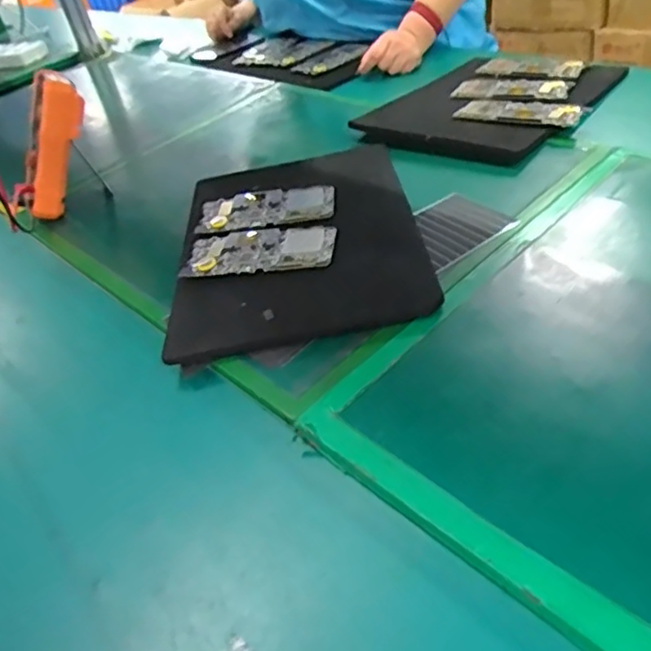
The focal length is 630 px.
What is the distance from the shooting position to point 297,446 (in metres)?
0.474

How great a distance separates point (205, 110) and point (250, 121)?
9.5cm

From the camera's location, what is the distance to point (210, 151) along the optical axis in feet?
2.984

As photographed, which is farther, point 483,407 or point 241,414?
point 241,414

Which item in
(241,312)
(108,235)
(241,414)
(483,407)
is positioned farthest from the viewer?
(108,235)

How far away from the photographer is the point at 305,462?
46.6cm

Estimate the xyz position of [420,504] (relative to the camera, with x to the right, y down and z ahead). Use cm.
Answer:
(6.1, 11.5, 41.0)

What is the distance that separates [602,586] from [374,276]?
309 mm

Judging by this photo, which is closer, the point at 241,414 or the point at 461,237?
the point at 241,414

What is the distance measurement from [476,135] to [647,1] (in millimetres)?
773

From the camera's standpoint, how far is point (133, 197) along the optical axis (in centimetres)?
84.3

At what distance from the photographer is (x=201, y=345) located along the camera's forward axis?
0.542 meters

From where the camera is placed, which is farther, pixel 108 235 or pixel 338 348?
pixel 108 235

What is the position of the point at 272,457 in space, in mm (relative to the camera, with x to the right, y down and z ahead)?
(-40, 99, 474)

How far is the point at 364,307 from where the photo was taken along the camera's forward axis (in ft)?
1.801

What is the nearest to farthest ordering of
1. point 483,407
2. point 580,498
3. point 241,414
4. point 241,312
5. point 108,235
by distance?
point 580,498, point 483,407, point 241,414, point 241,312, point 108,235

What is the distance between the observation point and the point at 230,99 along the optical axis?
0.973m

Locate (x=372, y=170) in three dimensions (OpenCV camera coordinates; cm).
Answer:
(5.3, -17.6, 70.4)

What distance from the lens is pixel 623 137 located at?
2.319 feet

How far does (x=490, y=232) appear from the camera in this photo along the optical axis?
24.07 inches

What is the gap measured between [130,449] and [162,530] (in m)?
0.086

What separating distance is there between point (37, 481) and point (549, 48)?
1.326 meters

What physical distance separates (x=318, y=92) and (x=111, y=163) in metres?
0.352
